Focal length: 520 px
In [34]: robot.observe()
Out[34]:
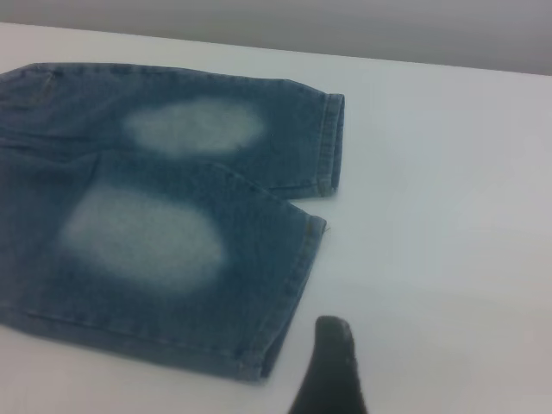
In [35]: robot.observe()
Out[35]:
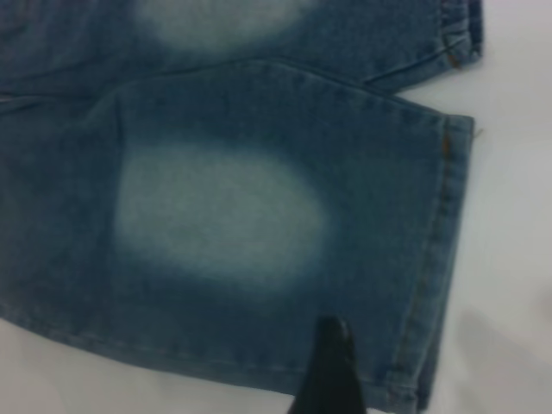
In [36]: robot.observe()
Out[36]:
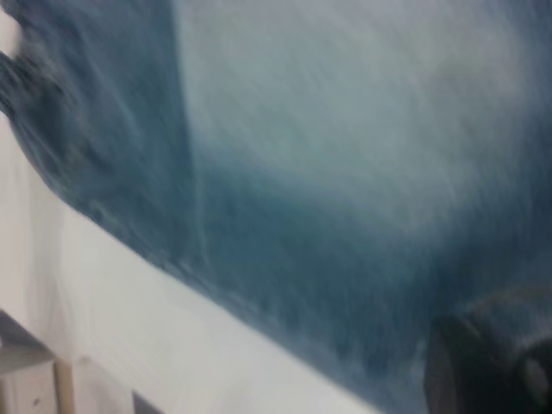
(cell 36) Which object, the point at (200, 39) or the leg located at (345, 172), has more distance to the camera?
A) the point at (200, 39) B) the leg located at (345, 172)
A
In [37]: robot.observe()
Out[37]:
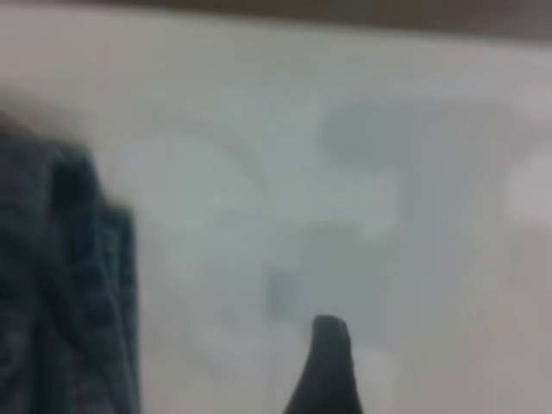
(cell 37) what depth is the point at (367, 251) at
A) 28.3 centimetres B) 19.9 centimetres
A
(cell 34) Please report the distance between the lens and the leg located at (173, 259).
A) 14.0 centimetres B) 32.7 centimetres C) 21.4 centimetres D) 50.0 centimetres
D
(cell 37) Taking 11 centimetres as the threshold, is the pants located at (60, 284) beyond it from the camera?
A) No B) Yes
B
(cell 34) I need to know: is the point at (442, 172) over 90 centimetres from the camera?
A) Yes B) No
B
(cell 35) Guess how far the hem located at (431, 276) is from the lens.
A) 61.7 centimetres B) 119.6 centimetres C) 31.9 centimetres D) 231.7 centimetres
C
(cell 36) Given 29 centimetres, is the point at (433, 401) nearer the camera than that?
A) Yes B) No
A
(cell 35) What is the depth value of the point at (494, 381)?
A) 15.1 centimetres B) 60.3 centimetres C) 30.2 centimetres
C
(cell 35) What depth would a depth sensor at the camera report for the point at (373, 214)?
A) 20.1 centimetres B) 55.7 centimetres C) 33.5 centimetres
C
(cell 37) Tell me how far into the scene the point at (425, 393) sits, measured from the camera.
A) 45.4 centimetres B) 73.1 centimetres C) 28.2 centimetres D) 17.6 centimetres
C
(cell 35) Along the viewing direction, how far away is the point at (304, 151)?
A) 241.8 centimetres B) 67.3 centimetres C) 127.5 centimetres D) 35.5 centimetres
D
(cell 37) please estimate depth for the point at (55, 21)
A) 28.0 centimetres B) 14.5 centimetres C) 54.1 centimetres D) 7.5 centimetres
A
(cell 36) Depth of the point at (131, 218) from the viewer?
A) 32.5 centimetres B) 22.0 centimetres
A
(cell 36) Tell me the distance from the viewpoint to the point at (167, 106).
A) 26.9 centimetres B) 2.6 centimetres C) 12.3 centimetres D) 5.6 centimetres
A
